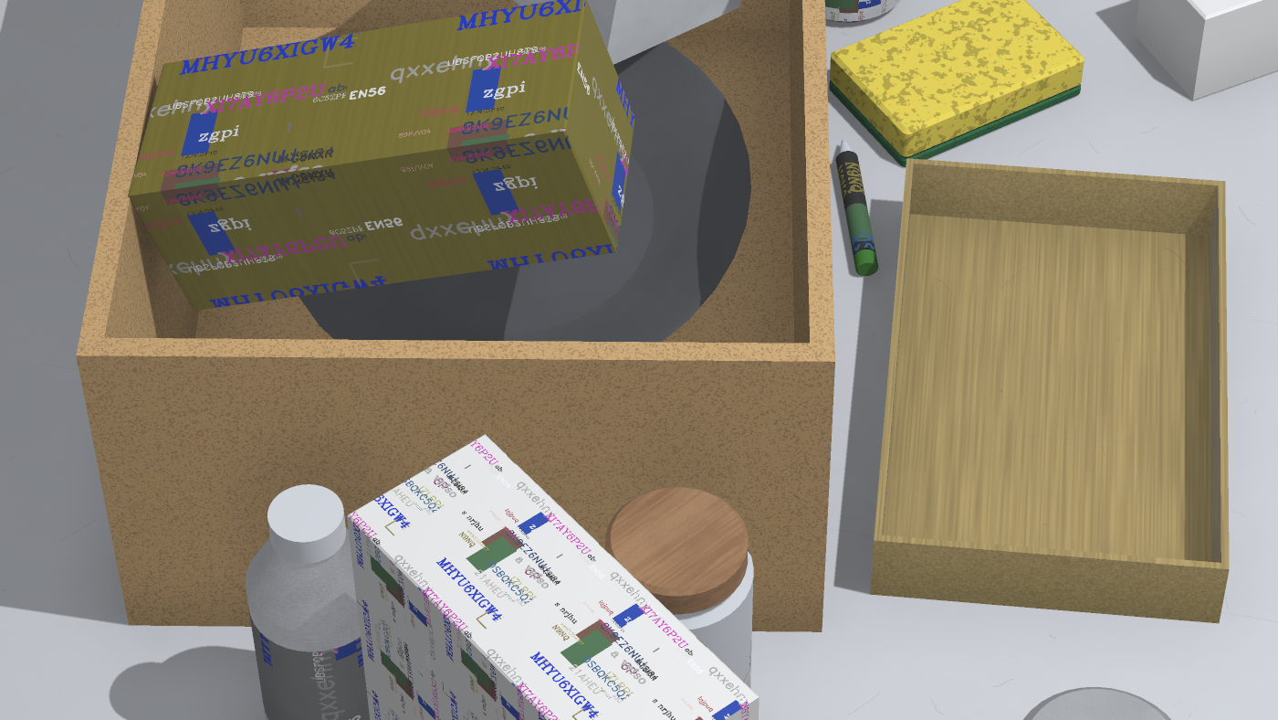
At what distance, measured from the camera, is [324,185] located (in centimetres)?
134.2

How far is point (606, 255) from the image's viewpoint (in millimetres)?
1483

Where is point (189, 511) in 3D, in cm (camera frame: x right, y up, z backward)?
(-18.7, -6.3, -136.4)

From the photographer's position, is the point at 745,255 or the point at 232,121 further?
the point at 745,255

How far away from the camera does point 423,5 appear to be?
1.67m

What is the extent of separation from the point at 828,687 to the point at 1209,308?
0.29m

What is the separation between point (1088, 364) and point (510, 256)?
12.06 inches

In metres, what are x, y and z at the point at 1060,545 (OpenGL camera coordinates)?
(0.185, -0.081, -1.442)

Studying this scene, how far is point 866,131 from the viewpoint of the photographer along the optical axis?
5.353 feet

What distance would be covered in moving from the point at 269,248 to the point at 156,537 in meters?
0.13

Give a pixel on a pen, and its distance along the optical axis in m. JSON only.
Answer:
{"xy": [856, 211], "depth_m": 1.577}

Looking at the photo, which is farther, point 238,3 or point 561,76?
point 238,3

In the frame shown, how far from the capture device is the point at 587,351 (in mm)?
1296

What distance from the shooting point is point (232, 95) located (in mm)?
1381

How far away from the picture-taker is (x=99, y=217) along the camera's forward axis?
1.59m

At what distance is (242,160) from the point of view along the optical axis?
135.1 centimetres

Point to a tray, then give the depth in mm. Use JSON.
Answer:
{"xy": [1057, 393], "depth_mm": 1505}

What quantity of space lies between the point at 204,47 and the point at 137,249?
20.4 cm

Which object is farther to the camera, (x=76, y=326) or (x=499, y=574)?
(x=76, y=326)
